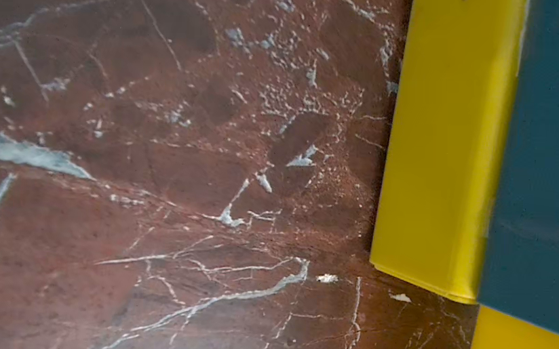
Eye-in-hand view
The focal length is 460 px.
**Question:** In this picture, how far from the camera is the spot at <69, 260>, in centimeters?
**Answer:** approximately 18.5 centimeters

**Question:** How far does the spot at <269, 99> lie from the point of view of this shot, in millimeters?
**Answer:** approximately 213 millimeters

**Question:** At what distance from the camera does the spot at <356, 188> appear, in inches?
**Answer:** approximately 9.1 inches

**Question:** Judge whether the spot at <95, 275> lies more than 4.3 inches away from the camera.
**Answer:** yes

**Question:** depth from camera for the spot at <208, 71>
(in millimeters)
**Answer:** approximately 203 millimeters

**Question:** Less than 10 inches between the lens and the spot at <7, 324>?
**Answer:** yes

